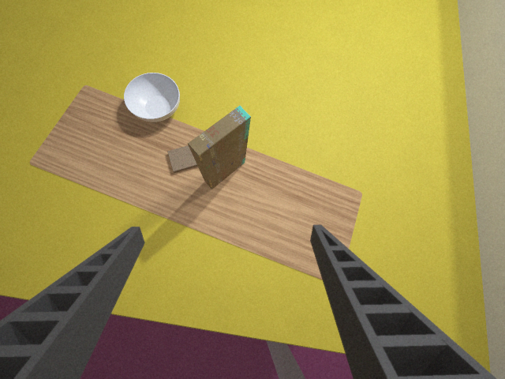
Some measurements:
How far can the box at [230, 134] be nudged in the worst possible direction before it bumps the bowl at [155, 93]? 14.5 centimeters.
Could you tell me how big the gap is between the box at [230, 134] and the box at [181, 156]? 3.0 centimeters.
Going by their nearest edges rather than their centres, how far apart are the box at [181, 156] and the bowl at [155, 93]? 6.3 centimeters.
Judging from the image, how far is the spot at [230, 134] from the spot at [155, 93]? 30.0 centimeters.
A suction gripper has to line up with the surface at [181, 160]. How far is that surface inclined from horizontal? 0 deg.
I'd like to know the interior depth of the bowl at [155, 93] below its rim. 3.8 centimeters.
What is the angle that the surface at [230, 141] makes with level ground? 90 deg.
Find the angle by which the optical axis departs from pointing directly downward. 15 deg.
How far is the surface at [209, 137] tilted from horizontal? 0 deg.
